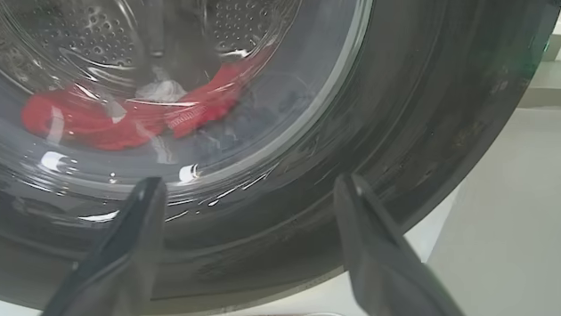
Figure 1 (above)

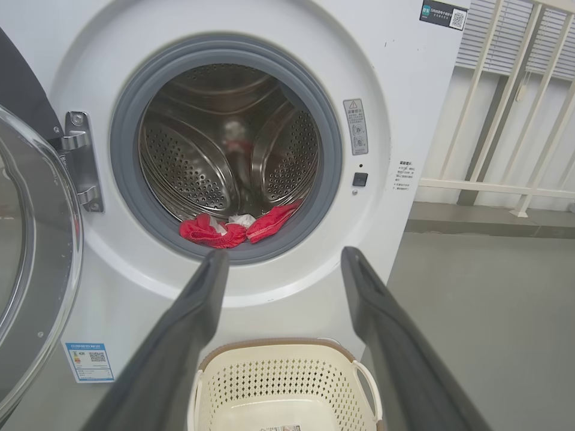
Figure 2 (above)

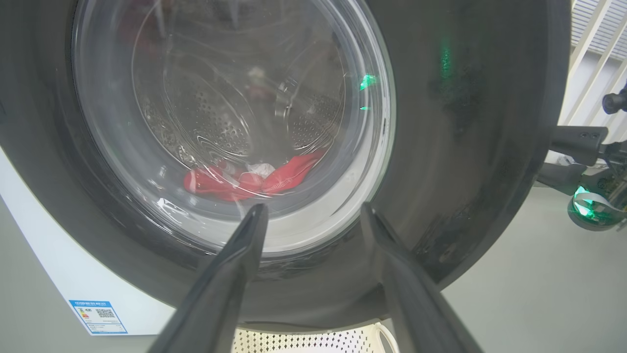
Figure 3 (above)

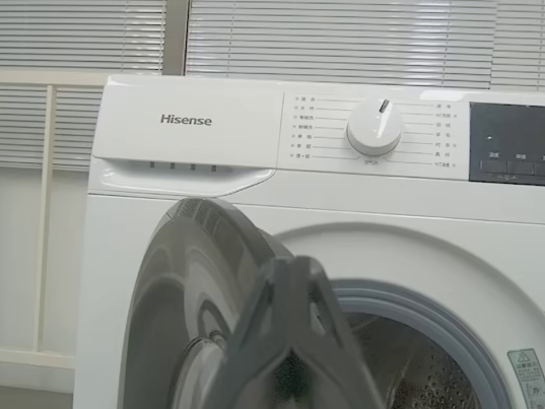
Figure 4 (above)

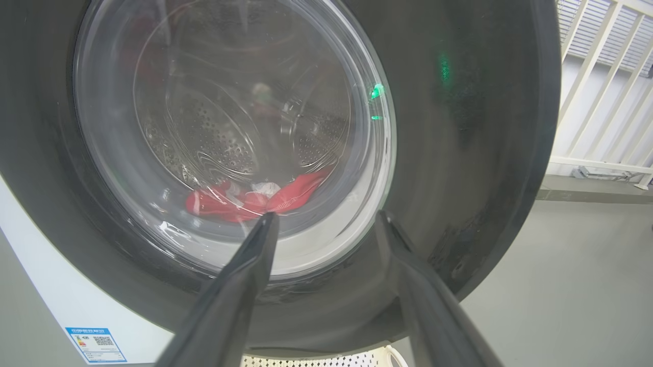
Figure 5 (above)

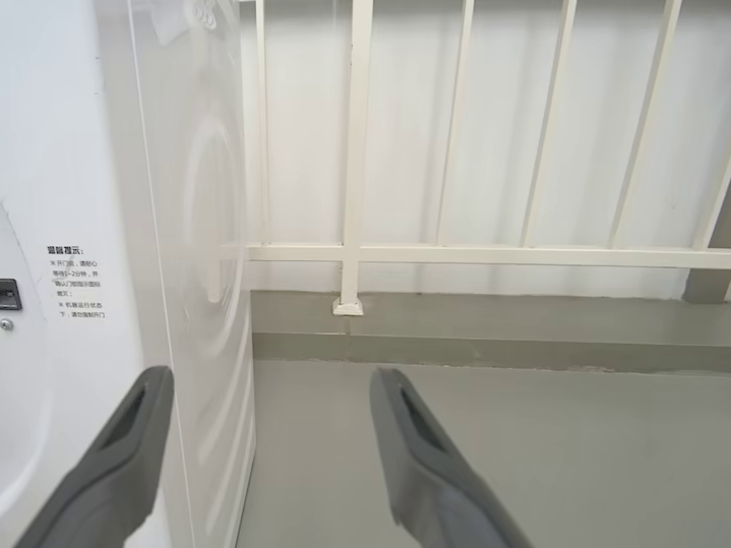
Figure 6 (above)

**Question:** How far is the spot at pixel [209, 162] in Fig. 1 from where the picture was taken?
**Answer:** roughly 0.365 m

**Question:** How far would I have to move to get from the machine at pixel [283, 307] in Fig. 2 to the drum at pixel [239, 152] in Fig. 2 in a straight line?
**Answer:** roughly 0.450 m

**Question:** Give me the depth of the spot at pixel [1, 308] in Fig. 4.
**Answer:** roughly 1.497 m

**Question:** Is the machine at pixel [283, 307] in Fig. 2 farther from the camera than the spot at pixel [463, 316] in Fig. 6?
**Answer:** no

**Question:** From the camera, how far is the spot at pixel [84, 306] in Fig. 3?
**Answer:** roughly 0.399 m

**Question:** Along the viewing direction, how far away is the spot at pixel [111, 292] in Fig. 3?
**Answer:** roughly 0.390 m

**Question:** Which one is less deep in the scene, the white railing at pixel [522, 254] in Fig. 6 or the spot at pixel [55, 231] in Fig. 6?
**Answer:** the spot at pixel [55, 231] in Fig. 6

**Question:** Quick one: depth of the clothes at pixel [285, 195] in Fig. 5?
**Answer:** roughly 0.390 m

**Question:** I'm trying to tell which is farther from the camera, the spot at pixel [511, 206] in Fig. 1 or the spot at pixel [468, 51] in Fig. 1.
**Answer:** the spot at pixel [511, 206] in Fig. 1

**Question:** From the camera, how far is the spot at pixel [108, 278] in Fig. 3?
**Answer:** roughly 0.372 m

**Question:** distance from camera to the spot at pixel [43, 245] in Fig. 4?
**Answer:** roughly 1.469 m

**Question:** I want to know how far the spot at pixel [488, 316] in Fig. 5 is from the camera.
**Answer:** roughly 0.692 m

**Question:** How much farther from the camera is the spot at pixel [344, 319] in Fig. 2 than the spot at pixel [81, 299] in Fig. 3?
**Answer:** 0.194 m

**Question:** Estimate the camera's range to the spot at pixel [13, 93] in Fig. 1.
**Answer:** roughly 0.346 m

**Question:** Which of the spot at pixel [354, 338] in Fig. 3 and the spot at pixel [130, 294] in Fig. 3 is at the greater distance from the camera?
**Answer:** the spot at pixel [354, 338] in Fig. 3

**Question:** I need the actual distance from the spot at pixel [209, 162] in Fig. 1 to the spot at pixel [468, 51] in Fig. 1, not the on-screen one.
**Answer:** roughly 0.211 m

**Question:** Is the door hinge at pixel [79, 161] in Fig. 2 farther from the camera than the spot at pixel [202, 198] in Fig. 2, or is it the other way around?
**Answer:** the spot at pixel [202, 198] in Fig. 2

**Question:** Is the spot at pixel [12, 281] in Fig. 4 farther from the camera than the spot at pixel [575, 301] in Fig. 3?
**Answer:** yes

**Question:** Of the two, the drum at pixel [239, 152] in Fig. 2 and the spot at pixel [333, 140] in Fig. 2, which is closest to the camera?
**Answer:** the spot at pixel [333, 140] in Fig. 2

